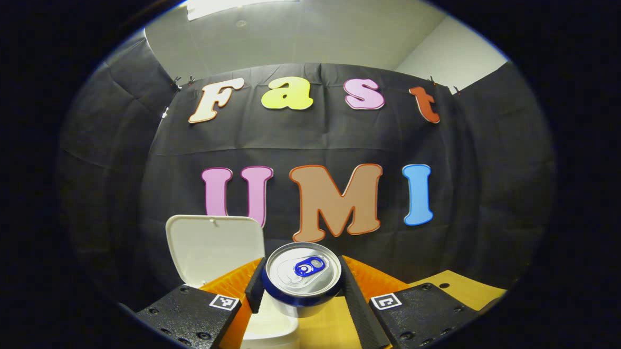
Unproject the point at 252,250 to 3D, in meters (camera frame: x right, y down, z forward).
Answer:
(-0.104, 0.156, 0.259)

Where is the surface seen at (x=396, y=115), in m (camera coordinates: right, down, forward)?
(0.361, -0.284, 0.592)

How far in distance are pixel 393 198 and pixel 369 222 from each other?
12.9cm

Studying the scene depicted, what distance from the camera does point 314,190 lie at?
1.695 ft

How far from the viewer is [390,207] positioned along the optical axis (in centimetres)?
53.3

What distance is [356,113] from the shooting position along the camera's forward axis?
60.3 cm

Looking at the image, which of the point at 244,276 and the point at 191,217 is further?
the point at 191,217

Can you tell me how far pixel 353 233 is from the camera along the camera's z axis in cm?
52.3

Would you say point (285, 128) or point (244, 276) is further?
point (285, 128)

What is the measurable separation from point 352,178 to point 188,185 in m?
0.64

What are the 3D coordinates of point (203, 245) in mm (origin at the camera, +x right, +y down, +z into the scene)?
(-183, 137, 218)

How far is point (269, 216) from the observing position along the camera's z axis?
0.53 metres

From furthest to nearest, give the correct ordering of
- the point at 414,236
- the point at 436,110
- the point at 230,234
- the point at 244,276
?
the point at 436,110, the point at 414,236, the point at 230,234, the point at 244,276

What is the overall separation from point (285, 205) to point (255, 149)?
25.0 cm

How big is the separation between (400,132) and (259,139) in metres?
0.55

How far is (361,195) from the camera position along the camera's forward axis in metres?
0.53

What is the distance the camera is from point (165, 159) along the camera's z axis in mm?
569

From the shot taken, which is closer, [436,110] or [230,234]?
[230,234]

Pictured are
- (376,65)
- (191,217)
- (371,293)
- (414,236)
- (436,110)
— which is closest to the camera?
(371,293)

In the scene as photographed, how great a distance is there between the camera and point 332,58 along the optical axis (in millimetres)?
1460

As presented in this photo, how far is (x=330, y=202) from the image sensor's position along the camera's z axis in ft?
1.72

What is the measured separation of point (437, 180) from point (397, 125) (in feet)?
0.99

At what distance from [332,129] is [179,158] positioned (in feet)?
2.19
